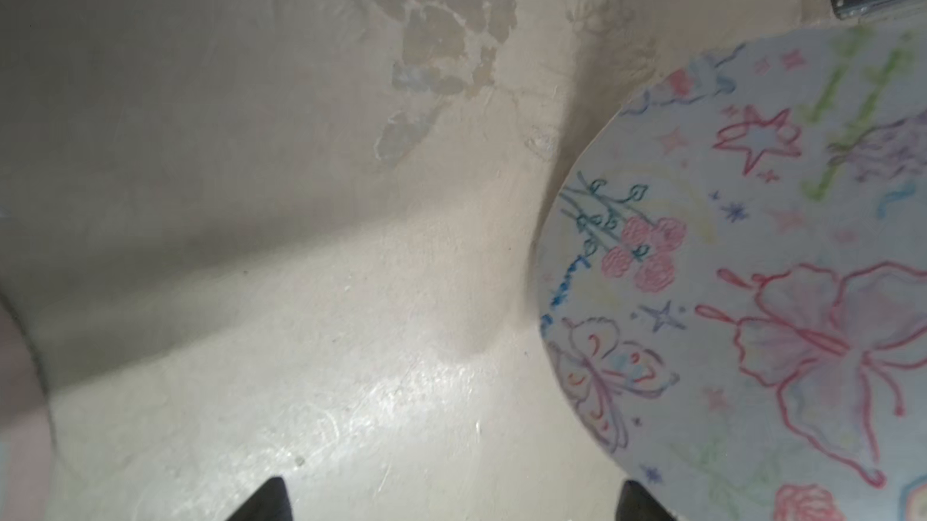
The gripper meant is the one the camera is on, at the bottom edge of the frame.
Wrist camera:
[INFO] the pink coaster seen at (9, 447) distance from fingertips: 12 cm
